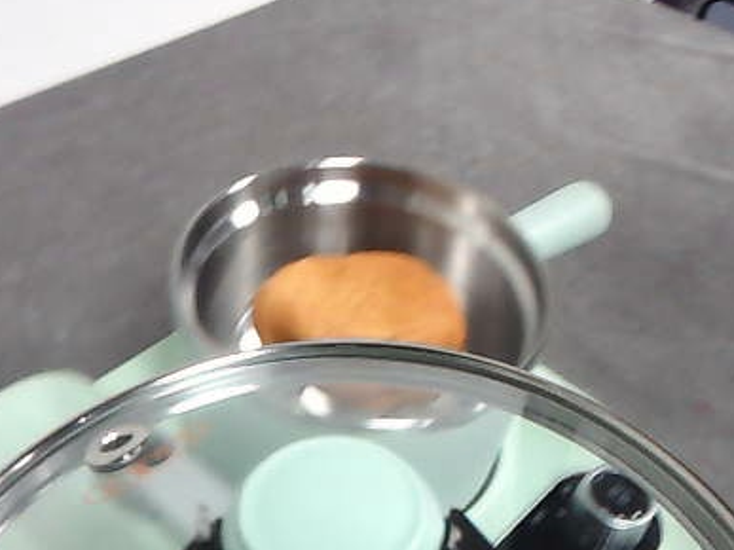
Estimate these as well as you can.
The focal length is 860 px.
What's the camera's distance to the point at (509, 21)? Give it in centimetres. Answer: 85.5 cm.
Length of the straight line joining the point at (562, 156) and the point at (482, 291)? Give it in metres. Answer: 0.322 m.
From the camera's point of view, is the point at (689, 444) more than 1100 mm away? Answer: Nope.
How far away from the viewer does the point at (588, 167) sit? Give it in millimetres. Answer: 688 mm.
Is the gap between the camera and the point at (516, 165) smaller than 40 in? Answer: Yep.
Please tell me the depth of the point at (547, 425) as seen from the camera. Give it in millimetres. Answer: 174 mm.
